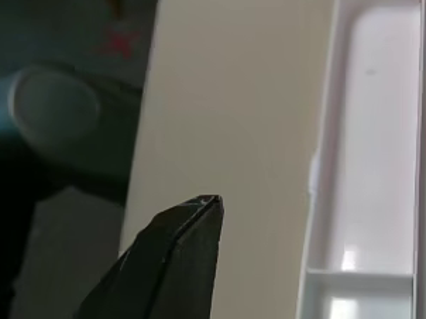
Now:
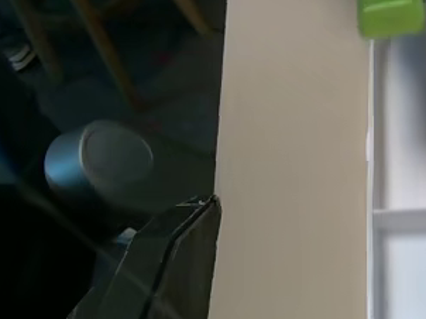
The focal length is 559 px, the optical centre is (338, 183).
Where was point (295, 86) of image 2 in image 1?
[240, 70]
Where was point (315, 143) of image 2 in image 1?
[255, 151]
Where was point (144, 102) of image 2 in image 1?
[123, 7]
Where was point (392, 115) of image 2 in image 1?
[351, 124]
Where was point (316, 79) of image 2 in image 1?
[266, 62]
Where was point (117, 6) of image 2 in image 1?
out of view
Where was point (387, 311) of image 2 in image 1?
out of view
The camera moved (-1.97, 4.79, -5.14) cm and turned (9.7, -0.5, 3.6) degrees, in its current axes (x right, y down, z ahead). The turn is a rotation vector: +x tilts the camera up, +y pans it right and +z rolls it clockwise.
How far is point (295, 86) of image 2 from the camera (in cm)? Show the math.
Match in image 1: (240, 70)
Lens distortion: small
With the camera's turn undone = (240, 70) rotated by (-9.7, 0.5, -3.6) degrees = (243, 172)
Shift in y = 172 - 86 = 86 px
Pixels from centre = 172 - 183 = -11 px
Depth = (focal length · move down - pixels from centre · move ahead) / shift = (559 · 4.79 - (-11) · (-5.14)) / 86 = (2677.61 - 56.54) / 86 = 2621.07 / 86 = 30.5 cm
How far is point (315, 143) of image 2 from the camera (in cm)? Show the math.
Match in image 1: (255, 151)
Lens distortion: small
With the camera's turn undone = (255, 151) rotated by (-9.7, 0.5, -3.6) degrees = (261, 251)
Shift in y = 251 - 143 = 108 px
Pixels from centre = 251 - 183 = 68 px
Depth = (focal length · move down - pixels from centre · move ahead) / shift = (559 · 4.79 - 68 · (-5.14)) / 108 = (2677.61 - (-349.52)) / 108 = 3027.13 / 108 = 28.0 cm
